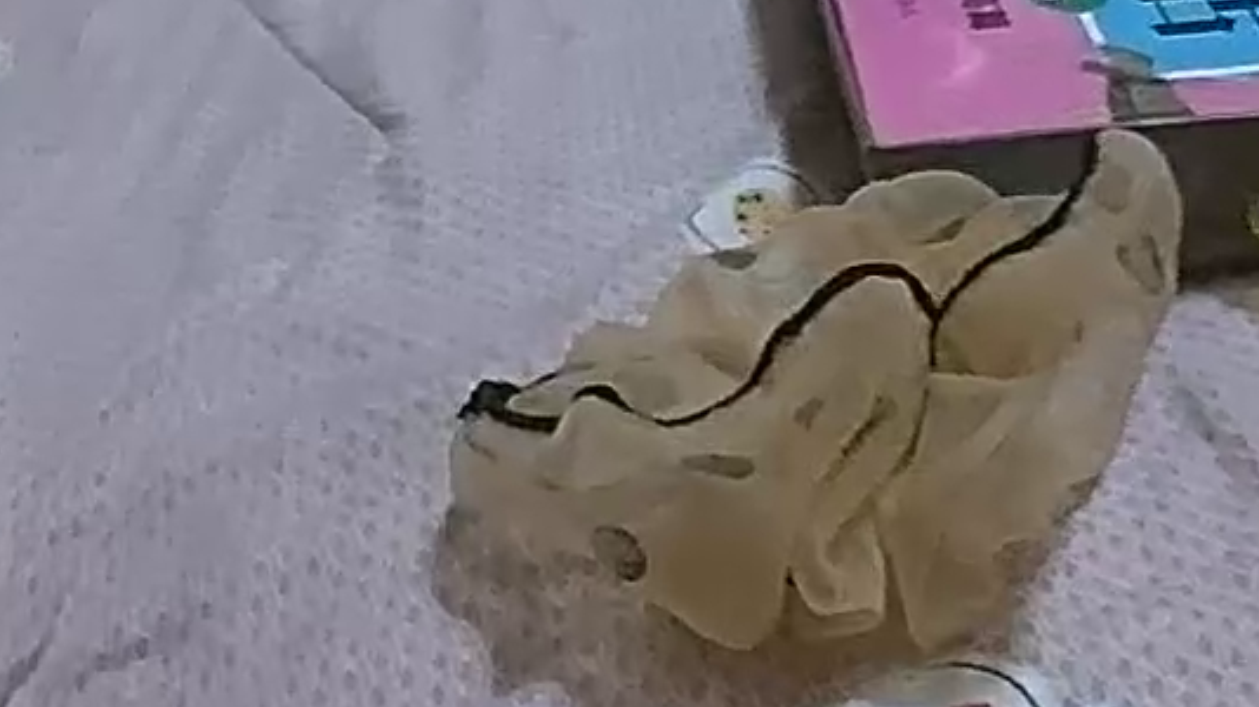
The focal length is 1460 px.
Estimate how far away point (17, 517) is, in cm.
24.0
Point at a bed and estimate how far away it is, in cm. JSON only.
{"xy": [128, 135], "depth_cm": 32.4}
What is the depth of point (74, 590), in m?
0.23
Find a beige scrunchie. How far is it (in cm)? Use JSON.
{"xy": [859, 430], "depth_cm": 18.5}
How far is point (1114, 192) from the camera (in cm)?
19.4
